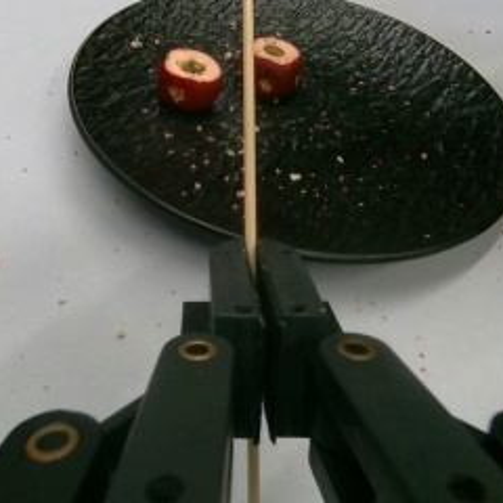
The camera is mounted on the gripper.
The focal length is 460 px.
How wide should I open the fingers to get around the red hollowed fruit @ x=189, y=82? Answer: Approx. 2.8 cm
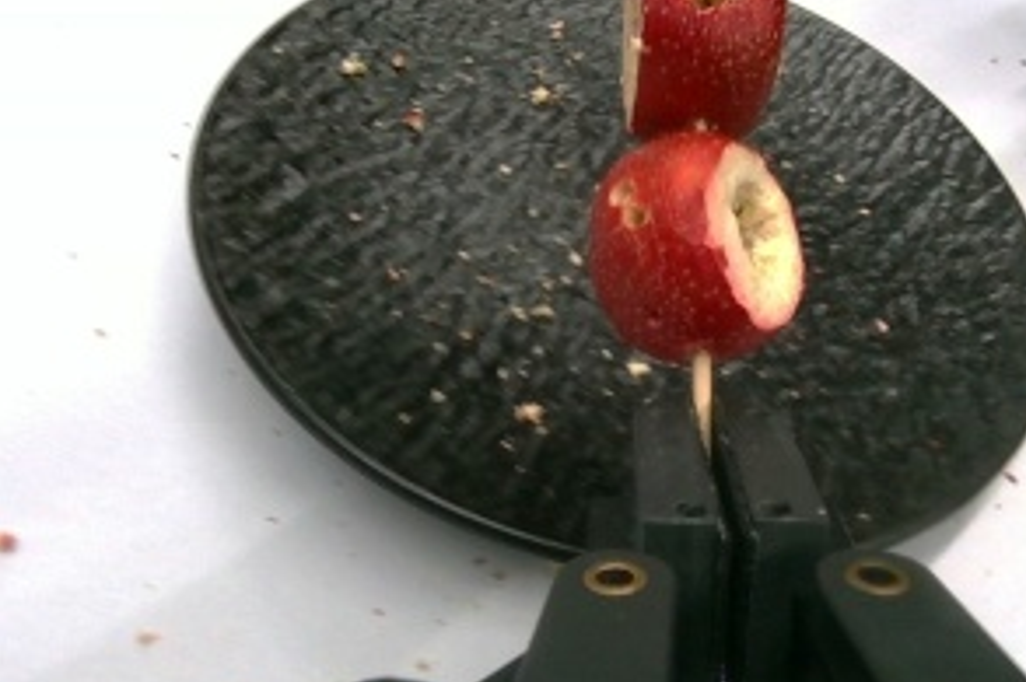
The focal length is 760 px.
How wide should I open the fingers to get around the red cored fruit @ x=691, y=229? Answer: Approx. 2.6 cm
